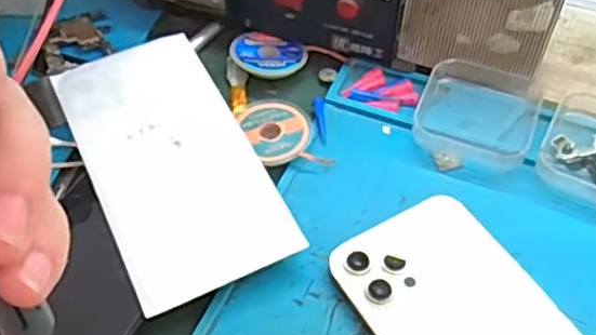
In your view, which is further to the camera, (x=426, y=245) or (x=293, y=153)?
(x=293, y=153)

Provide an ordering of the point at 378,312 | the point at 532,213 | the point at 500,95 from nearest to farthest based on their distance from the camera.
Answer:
the point at 378,312 < the point at 532,213 < the point at 500,95

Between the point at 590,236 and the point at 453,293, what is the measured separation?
3.21 inches

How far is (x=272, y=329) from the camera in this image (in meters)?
0.32

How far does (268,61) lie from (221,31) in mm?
48

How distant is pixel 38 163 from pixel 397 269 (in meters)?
0.21

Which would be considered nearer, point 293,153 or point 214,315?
point 214,315

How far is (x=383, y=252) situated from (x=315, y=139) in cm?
8.5

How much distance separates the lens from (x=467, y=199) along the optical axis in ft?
1.18

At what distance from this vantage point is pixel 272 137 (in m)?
0.38

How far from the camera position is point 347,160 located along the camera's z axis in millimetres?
382

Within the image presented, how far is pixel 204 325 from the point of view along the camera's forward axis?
0.32m

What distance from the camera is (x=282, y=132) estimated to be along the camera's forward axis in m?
0.38

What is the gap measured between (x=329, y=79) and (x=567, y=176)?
145 millimetres

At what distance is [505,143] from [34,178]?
0.930ft

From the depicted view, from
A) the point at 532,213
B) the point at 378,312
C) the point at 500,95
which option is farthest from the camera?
the point at 500,95

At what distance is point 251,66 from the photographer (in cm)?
40.9

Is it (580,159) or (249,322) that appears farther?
(580,159)

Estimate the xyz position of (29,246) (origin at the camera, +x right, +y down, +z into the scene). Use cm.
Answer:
(-5.7, 1.7, 14.9)

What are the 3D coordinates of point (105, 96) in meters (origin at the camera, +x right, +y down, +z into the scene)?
(-0.105, -0.039, 0.383)

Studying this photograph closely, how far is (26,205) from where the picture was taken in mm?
149

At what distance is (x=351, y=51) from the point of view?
415mm

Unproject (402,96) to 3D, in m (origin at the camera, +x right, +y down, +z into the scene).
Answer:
(0.061, -0.041, 0.404)
